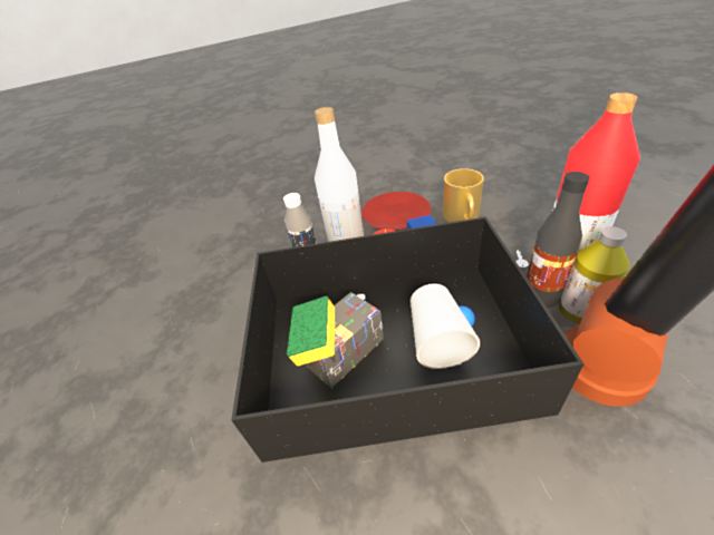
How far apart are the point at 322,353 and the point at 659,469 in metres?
0.425

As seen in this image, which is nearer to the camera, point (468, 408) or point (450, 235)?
point (468, 408)

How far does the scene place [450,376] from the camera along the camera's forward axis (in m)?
0.553

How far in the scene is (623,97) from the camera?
1.567ft

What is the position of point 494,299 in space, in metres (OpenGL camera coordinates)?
(0.241, -0.056, -0.649)

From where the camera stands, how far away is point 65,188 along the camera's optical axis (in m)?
1.216

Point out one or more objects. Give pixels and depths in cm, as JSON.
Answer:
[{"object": "plate", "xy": [395, 210], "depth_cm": 89.4}, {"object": "bottle", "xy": [298, 222], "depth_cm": 70.7}, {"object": "box", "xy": [349, 339], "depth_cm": 53.9}]

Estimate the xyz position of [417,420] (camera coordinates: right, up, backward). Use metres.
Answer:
(0.076, -0.191, -0.463)

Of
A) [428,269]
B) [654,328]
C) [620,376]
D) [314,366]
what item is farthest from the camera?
[428,269]

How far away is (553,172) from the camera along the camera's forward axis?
946 mm

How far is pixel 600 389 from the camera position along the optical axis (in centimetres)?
48.2

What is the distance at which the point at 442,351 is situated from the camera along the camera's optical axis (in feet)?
1.879

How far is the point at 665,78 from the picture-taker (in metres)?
1.324

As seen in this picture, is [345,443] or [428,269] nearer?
[345,443]

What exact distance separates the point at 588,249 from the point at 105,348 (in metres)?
0.826

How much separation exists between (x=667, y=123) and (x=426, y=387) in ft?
3.889

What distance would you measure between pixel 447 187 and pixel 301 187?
1.411 ft

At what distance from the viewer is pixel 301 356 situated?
0.509 metres
